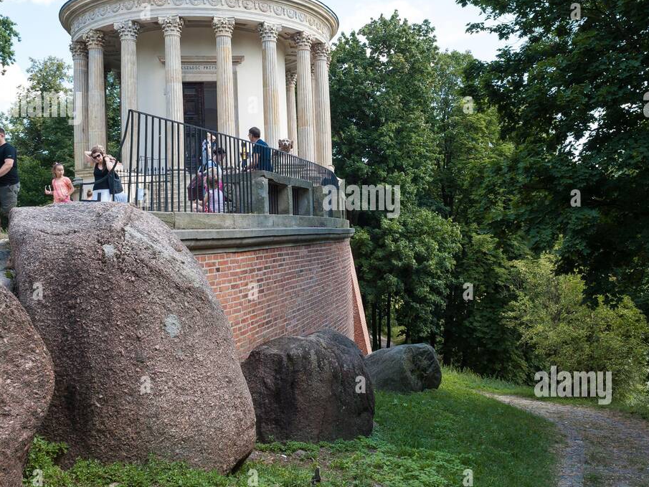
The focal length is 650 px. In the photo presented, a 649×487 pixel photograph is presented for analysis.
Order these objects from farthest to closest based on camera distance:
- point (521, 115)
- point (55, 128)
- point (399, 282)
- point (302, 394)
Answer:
point (55, 128) → point (399, 282) → point (521, 115) → point (302, 394)

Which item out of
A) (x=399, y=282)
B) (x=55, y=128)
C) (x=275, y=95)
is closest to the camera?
(x=275, y=95)

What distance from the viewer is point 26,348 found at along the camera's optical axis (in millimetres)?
4796

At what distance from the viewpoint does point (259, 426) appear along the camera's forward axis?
26.9ft

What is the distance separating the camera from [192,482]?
5278 millimetres

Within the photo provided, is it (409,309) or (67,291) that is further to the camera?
(409,309)

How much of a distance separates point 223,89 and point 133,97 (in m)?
3.09

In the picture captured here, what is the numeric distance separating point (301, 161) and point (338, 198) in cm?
315

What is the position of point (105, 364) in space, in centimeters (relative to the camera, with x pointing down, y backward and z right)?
(99, -542, -178)

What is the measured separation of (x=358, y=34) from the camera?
97.6 feet

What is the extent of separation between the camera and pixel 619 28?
10.6 m

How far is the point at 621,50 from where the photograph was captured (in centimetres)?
1060

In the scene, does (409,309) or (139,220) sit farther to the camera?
(409,309)

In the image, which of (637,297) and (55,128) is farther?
(55,128)

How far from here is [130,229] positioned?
5.86 m

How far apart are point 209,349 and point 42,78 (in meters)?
40.7

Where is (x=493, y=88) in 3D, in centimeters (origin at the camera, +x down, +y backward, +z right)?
(-321, -1321, 349)

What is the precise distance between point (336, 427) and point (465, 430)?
4.01 metres

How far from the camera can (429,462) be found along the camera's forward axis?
8.37 meters

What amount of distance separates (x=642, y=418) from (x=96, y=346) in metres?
15.0

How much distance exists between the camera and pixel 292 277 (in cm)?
1186

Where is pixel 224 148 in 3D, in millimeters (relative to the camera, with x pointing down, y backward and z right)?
(-1600, -11034, -1686)

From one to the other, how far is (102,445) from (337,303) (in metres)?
11.0
